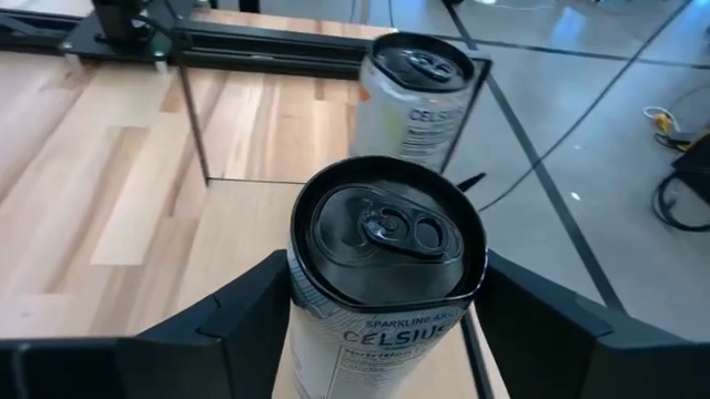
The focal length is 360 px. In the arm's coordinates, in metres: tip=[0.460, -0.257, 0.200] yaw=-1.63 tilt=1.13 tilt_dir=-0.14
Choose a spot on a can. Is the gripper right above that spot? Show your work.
Can: pixel (386, 266)
Going straight down, the gripper lands at: (387, 263)
Offset right in the image: about -0.003 m
Offset up in the image: about -0.008 m
Image right, in the arm's axes = (cos(yaw), sin(yaw)) = (cos(-1.63), sin(-1.63)) = (-0.059, -0.998)
Image up, in the arm's axes = (-sin(yaw), cos(yaw)) = (0.998, -0.059)
Move = offset right * image right + offset up * image up = -0.003 * (-0.059, -0.998) + (-0.008) * (0.998, -0.059) = (-0.008, 0.003) m
Goal = tip + move = (0.460, -0.257) + (-0.008, 0.003) = (0.452, -0.254) m
Distance to move = sqrt((-0.008)^2 + 0.003^2) = 0.009 m
Lined up (within 0.02 m)? 0.009 < 0.02, so yes
